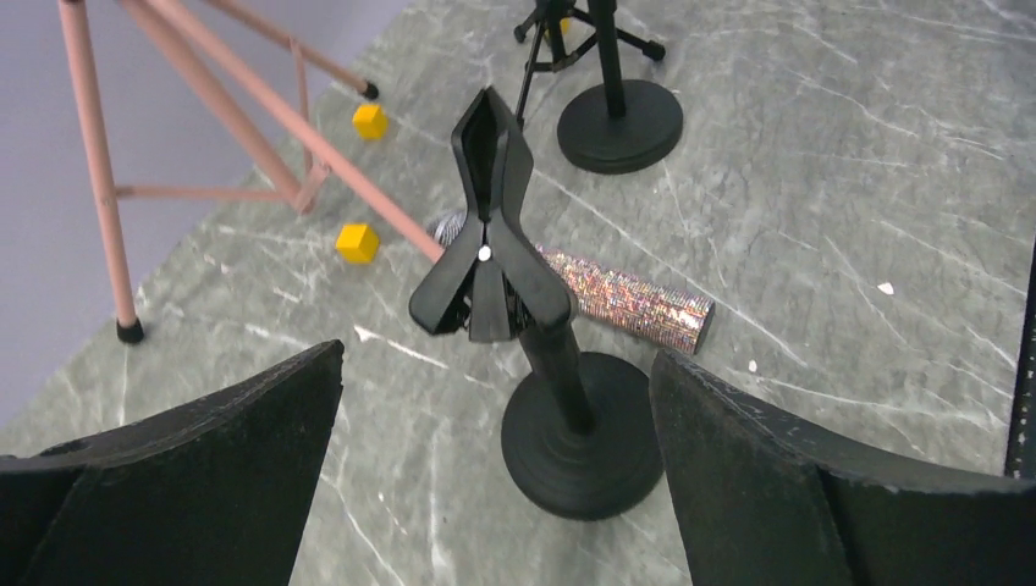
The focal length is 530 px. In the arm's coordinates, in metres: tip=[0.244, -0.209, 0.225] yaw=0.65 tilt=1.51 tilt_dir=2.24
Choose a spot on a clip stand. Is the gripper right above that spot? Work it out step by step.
Clip stand: at (577, 434)
Spot straight below the gripper: (595, 523)
Gap right in the image ≈ -0.006 m
Gap up in the image ≈ 0.051 m
Image right, in the arm's axes = (cos(yaw), sin(yaw)) = (cos(0.65), sin(0.65)) = (0.796, 0.605)
Image up, in the arm's axes = (-sin(yaw), cos(yaw)) = (-0.605, 0.796)
Move = gap right · image right + gap up · image up = -0.006 · (0.796, 0.605) + 0.051 · (-0.605, 0.796) = (-0.036, 0.037) m
New position = tip + move = (0.244, -0.209) + (-0.036, 0.037) = (0.208, -0.172) m
Distance to move = √((-0.036)² + 0.037²) = 0.052 m
Lined up (within 0.02 m)? 0.052 ≥ 0.02, so no
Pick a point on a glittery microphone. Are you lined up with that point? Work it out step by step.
Glittery microphone: at (663, 314)
Spot straight below the gripper: (595, 523)
Gap right in the image ≈ 0.057 m
Gap up in the image ≈ 0.118 m
Image right, in the arm's axes = (cos(yaw), sin(yaw)) = (cos(0.65), sin(0.65)) = (0.796, 0.605)
Image up, in the arm's axes = (-sin(yaw), cos(yaw)) = (-0.605, 0.796)
Move = gap right · image right + gap up · image up = 0.057 · (0.796, 0.605) + 0.118 · (-0.605, 0.796) = (-0.026, 0.128) m
New position = tip + move = (0.244, -0.209) + (-0.026, 0.128) = (0.218, -0.081) m
Distance to move = √((-0.026)² + 0.128²) = 0.131 m
Lined up (within 0.02 m)? 0.131 ≥ 0.02, so no
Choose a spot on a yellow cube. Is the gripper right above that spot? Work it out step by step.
Yellow cube: at (357, 238)
Spot straight below the gripper: (595, 523)
Gap right in the image ≈ -0.189 m
Gap up in the image ≈ 0.238 m
Image right, in the arm's axes = (cos(yaw), sin(yaw)) = (cos(0.65), sin(0.65)) = (0.796, 0.605)
Image up, in the arm's axes = (-sin(yaw), cos(yaw)) = (-0.605, 0.796)
Move = gap right · image right + gap up · image up = -0.189 · (0.796, 0.605) + 0.238 · (-0.605, 0.796) = (-0.294, 0.075) m
New position = tip + move = (0.244, -0.209) + (-0.294, 0.075) = (-0.050, -0.134) m
Distance to move = √((-0.294)² + 0.075²) = 0.303 m
Lined up (within 0.02 m)? 0.303 ≥ 0.02, so no
